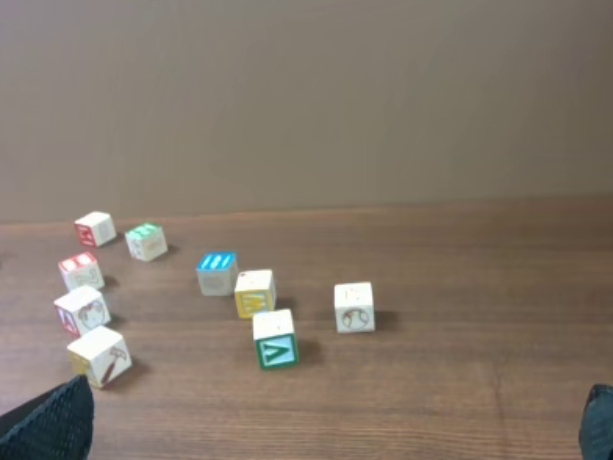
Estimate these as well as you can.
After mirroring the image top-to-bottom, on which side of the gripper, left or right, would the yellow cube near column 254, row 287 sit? left
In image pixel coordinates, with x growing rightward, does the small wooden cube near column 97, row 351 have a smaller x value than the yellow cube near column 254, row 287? yes
